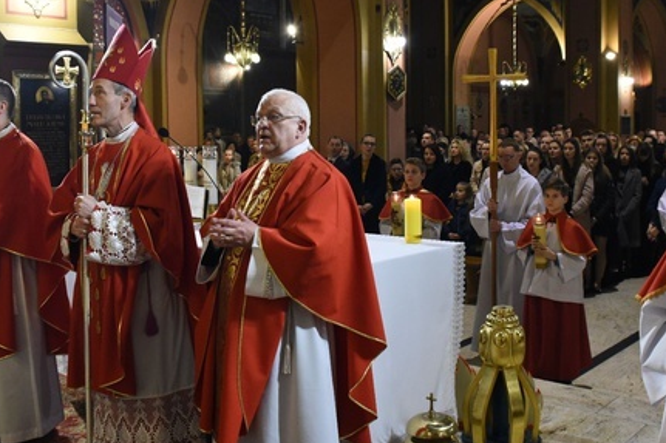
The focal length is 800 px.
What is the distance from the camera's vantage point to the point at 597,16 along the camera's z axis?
1678 cm

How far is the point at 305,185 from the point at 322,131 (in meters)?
8.79

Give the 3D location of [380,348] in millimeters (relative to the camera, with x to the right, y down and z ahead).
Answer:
(190, 500, 3211)

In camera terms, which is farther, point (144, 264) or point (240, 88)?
point (240, 88)

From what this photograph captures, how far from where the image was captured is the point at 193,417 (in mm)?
3805

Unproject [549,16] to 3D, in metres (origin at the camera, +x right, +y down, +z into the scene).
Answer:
(4.79, -4.55, 17.45)

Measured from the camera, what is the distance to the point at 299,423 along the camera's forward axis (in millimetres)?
3128

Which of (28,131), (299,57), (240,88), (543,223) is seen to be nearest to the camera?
(543,223)

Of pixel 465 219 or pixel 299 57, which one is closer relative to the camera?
pixel 465 219

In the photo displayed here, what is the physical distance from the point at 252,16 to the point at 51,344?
607 inches

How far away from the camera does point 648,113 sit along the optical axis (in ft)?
70.6

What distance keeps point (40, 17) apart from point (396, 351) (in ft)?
17.2

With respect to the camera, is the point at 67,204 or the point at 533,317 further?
the point at 533,317

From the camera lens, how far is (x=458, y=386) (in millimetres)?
4277

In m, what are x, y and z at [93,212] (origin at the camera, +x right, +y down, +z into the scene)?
(-1.04, -0.04, 3.47)

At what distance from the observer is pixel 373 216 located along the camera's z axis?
8.51 meters

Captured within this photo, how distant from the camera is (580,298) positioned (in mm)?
5482

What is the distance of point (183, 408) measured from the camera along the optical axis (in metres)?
3.76

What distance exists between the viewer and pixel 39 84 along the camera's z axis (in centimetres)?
730

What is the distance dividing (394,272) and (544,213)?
2.26m

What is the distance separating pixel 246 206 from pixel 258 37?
1527cm

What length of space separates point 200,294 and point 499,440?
5.51 ft

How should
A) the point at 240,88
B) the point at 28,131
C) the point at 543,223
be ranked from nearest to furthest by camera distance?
the point at 543,223 < the point at 28,131 < the point at 240,88
